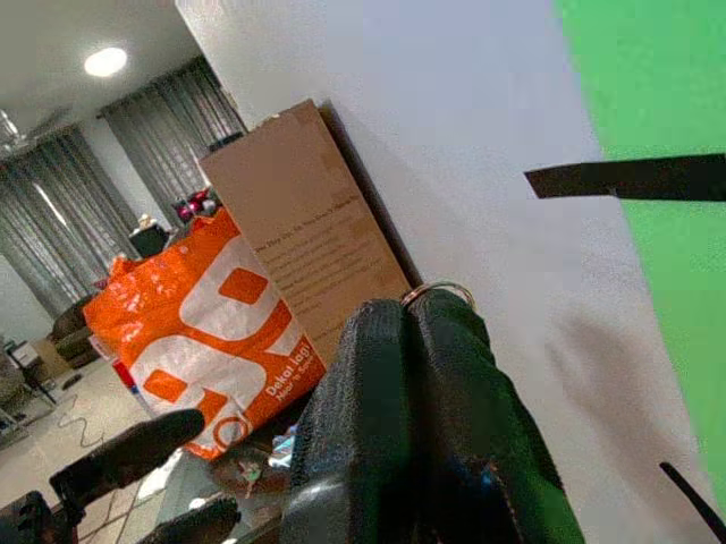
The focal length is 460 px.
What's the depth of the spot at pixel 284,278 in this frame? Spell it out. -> Six hundred three millimetres
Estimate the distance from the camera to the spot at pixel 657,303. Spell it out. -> One hundred eighty-nine millimetres
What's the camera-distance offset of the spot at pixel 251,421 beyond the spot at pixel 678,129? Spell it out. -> Five hundred sixty-three millimetres
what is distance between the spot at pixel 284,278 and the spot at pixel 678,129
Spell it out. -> Five hundred seven millimetres
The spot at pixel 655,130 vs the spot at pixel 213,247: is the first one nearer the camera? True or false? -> True
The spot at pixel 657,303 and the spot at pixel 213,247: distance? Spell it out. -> Five hundred eighty-five millimetres
